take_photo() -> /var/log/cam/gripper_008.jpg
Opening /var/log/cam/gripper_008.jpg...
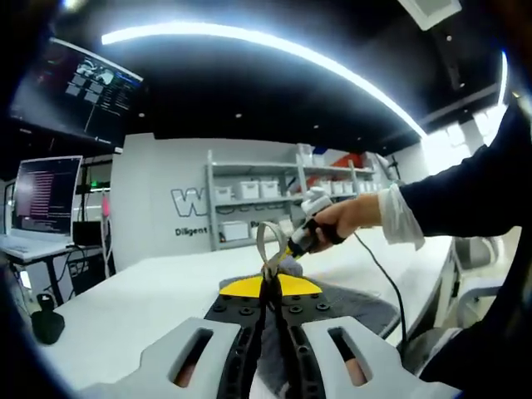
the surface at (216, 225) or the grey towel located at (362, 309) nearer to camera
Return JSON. {"answer": "grey towel located at (362, 309)"}
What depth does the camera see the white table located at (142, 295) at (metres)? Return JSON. {"answer_m": 0.30}
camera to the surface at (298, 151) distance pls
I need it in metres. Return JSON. {"answer_m": 3.12}
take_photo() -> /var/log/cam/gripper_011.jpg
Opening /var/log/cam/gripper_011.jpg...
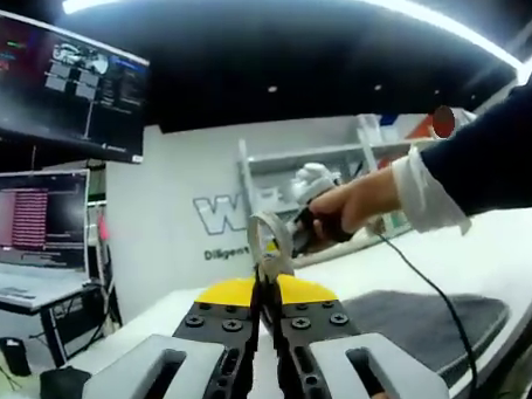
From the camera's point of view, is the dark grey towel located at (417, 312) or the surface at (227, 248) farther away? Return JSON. {"answer": "surface at (227, 248)"}
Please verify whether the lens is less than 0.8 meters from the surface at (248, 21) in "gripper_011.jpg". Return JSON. {"answer": false}
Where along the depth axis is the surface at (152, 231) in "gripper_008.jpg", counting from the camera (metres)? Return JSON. {"answer_m": 2.16}
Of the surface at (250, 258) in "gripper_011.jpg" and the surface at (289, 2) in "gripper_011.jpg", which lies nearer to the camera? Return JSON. {"answer": "surface at (289, 2) in \"gripper_011.jpg\""}
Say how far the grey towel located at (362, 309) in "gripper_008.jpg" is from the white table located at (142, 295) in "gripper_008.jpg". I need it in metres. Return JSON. {"answer_m": 0.47}
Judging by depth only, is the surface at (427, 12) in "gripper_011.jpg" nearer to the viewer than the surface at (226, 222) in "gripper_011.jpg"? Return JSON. {"answer": true}
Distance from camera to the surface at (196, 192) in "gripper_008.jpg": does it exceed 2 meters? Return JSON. {"answer": true}
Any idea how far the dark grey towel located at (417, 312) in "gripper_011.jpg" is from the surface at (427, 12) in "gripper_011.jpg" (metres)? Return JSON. {"answer_m": 2.75}
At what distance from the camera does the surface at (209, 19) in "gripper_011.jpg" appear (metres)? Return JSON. {"answer_m": 1.73}
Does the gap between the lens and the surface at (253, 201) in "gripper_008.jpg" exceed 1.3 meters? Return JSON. {"answer": true}
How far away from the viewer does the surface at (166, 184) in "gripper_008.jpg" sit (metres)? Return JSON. {"answer_m": 2.54}
